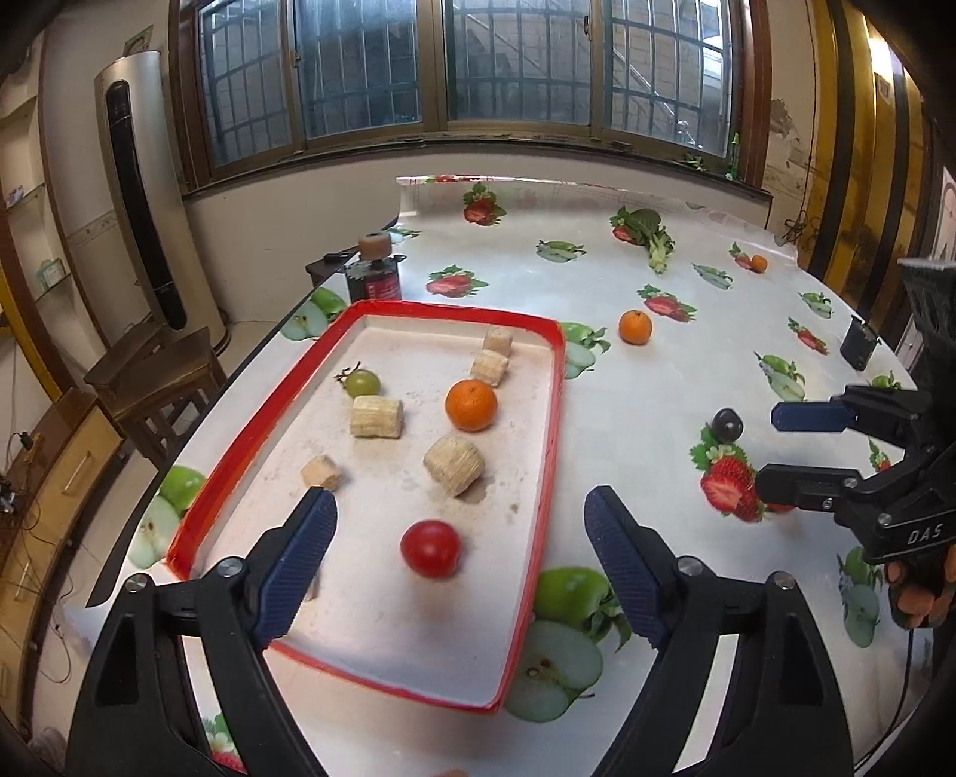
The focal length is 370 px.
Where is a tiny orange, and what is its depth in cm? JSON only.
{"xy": [469, 403], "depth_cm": 24.7}
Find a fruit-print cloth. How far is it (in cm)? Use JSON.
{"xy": [532, 247], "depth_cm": 53.1}
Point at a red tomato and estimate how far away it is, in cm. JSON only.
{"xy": [429, 546], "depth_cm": 17.2}
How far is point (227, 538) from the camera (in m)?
0.194
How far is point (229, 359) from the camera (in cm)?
167.9
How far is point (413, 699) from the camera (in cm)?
11.3
